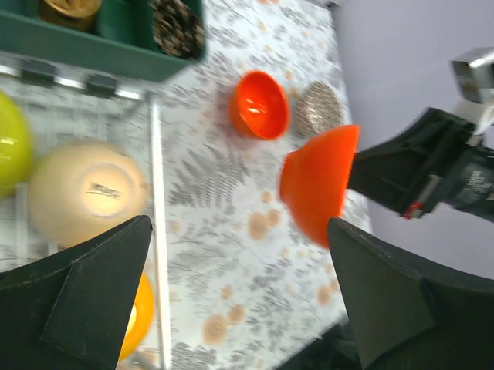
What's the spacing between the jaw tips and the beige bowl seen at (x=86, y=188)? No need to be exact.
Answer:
6in
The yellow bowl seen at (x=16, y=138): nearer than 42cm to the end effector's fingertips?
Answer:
yep
